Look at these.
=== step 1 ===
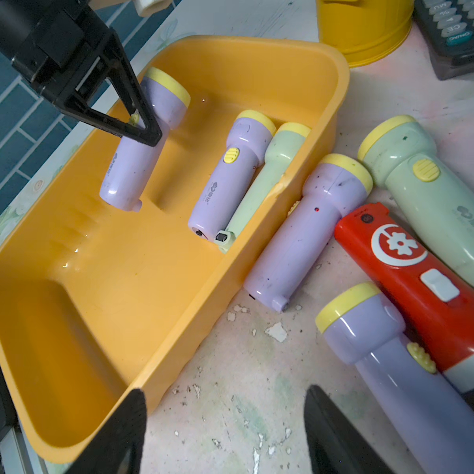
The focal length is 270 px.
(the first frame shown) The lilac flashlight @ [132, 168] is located 8.2 in from the end effector's fingertips.
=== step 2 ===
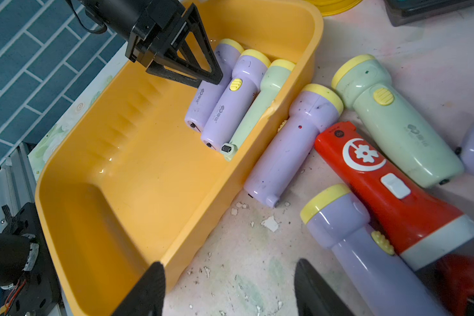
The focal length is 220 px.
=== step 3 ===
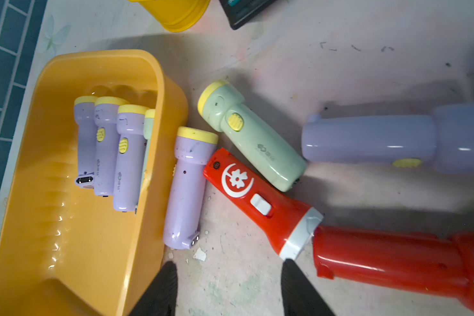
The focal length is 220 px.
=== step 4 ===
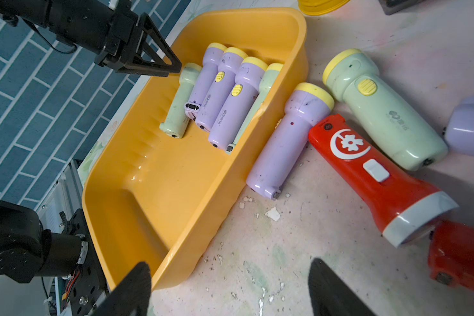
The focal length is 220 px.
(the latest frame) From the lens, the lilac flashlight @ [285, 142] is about 9.0 in away.
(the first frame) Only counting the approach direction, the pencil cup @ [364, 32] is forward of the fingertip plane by 10.1 in.
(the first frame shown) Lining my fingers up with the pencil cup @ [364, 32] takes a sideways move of 5.5 in to the right.
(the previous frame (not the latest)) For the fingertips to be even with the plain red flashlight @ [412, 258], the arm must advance 1.5 in.
